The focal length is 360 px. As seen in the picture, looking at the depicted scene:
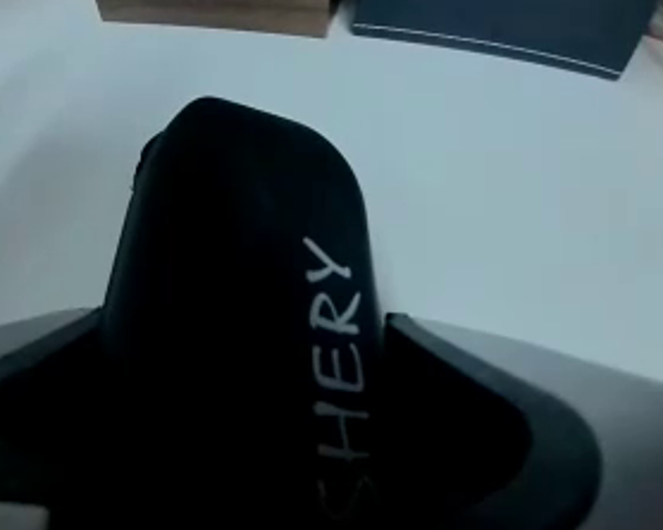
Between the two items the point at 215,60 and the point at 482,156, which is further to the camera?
the point at 215,60

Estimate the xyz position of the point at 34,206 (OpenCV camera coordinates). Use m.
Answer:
(-0.148, -0.020, 0.143)

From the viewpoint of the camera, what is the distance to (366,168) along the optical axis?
0.17m

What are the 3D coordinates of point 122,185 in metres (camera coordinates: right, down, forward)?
(-0.102, -0.035, 0.155)

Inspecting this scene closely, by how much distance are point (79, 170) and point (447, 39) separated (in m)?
0.25

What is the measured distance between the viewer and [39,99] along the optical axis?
0.17 meters

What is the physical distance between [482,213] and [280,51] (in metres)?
0.17

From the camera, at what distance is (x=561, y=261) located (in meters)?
0.16

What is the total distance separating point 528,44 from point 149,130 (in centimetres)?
25.8

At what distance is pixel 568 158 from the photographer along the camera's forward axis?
0.18 meters

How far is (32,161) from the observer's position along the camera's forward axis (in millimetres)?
153

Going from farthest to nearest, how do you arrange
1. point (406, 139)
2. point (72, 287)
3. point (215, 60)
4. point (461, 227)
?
point (215, 60), point (406, 139), point (461, 227), point (72, 287)

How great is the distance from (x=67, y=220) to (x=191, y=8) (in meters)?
0.18

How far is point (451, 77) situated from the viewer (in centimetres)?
20.8

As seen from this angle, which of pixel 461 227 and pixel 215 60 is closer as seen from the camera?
pixel 461 227

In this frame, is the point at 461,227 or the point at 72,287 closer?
the point at 72,287

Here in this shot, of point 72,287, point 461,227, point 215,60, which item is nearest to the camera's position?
point 72,287

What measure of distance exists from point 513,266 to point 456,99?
10.7cm

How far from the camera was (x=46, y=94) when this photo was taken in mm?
177

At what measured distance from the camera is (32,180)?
0.15m

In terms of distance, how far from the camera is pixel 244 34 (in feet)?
0.71

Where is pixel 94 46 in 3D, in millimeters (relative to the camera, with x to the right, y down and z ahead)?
(-187, -164, 205)

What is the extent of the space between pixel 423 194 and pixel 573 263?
7.5 cm
